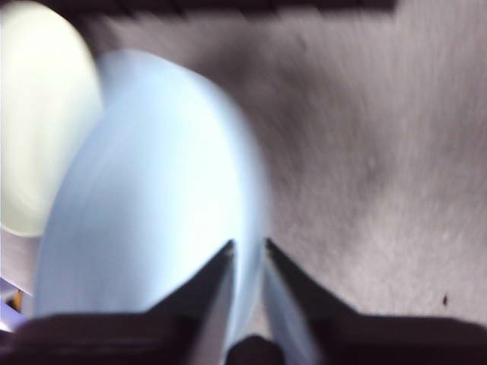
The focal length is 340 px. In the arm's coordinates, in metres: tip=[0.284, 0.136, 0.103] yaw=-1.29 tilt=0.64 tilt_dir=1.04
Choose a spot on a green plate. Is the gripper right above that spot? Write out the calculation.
Green plate: pixel (38, 114)
Going straight down, the gripper lands at: (322, 241)
Offset right in the picture ≈ -0.277 m
Offset up in the picture ≈ 0.108 m
Picture right, in the arm's axes = (cos(yaw), sin(yaw)) = (cos(-1.29), sin(-1.29)) = (0.277, -0.961)
Picture up, in the arm's axes = (-sin(yaw), cos(yaw)) = (0.961, 0.277)
Move = offset right × picture right + offset up × picture up = -0.277 × (0.277, -0.961) + 0.108 × (0.961, 0.277) = (0.027, 0.296) m
Target = tip + move = (0.284, 0.136) + (0.027, 0.296) = (0.311, 0.432) m
Length of the move = √(0.027² + 0.296²) = 0.297 m
Lined up (within 0.02 m)? 0.297 ≥ 0.02, so no
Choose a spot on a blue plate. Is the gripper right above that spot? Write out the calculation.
Blue plate: pixel (153, 191)
Going straight down, the gripper lands at: (322, 241)
Offset right in the picture ≈ -0.089 m
Offset up in the picture ≈ 0.029 m
Picture right, in the arm's axes = (cos(yaw), sin(yaw)) = (cos(-1.29), sin(-1.29)) = (0.277, -0.961)
Picture up, in the arm's axes = (-sin(yaw), cos(yaw)) = (0.961, 0.277)
Move = offset right × picture right + offset up × picture up = -0.089 × (0.277, -0.961) + 0.029 × (0.961, 0.277) = (0.003, 0.094) m
Target = tip + move = (0.284, 0.136) + (0.003, 0.094) = (0.287, 0.230) m
Length of the move = √(0.003² + 0.094²) = 0.094 m
Lined up (within 0.02 m)? 0.094 ≥ 0.02, so no
